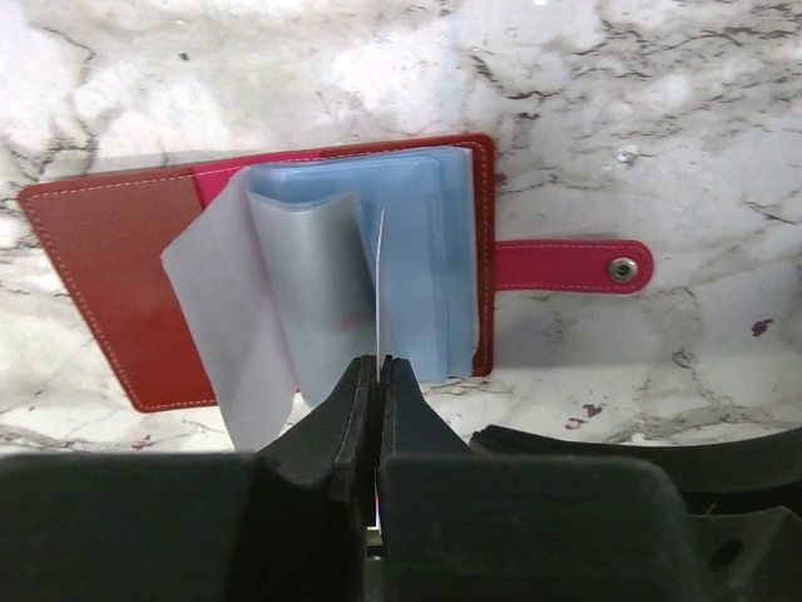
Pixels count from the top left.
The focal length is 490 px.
Need to know how long the pink strap at (580, 266) is before moving on.

Roughly 56 mm at its longest.

Tell me how far into the scene the pink strap at (580, 266) sits, measured from the camera.

That's 184 mm.

